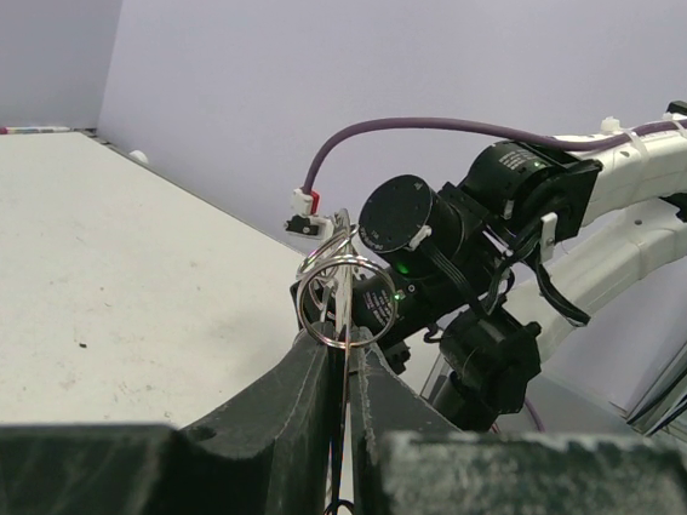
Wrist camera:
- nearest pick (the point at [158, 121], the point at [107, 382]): the point at [107, 382]
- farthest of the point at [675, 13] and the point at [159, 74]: the point at [159, 74]
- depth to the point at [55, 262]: 0.559 metres
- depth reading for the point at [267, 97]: 0.850 metres
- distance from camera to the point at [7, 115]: 0.816 metres
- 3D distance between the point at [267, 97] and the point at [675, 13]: 0.572 metres
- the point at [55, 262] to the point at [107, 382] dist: 0.190 metres
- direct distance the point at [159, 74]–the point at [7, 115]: 0.239 metres
